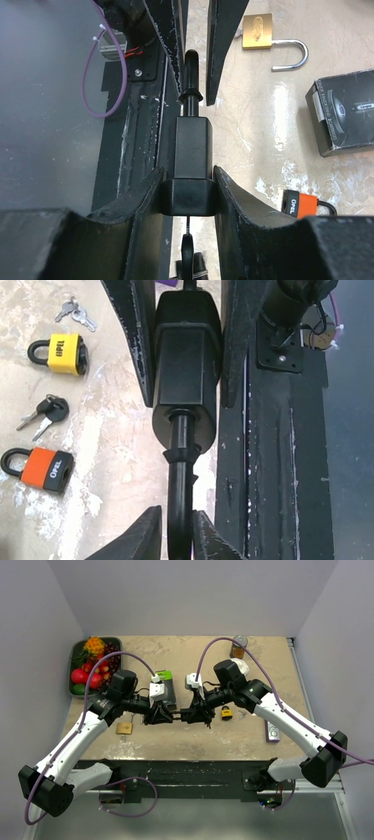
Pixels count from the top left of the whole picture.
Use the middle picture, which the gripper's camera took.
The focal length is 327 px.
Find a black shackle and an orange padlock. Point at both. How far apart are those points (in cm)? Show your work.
Black shackle: at (181, 502), depth ≈ 11.2 cm
Orange padlock: at (43, 466), depth ≈ 34.4 cm
Gap across the image ≈ 15.6 cm
Depth gap = 34.4 − 11.2 = 23.2 cm
Total distance = √(gap across the image² + depth gap²) = √(15.6² + 23.2²) = 28.0 cm
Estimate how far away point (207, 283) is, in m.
0.512
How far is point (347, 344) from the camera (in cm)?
52.0
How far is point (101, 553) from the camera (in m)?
0.092
